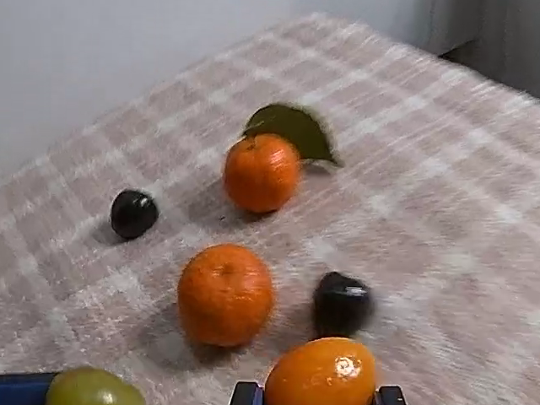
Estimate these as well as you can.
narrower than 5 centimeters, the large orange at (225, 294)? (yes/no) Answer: yes
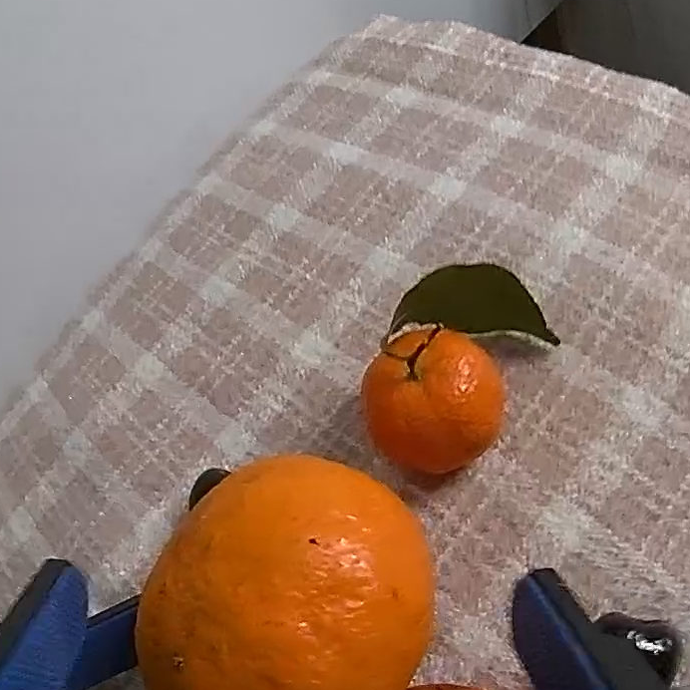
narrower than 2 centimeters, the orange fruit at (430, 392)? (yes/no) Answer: no
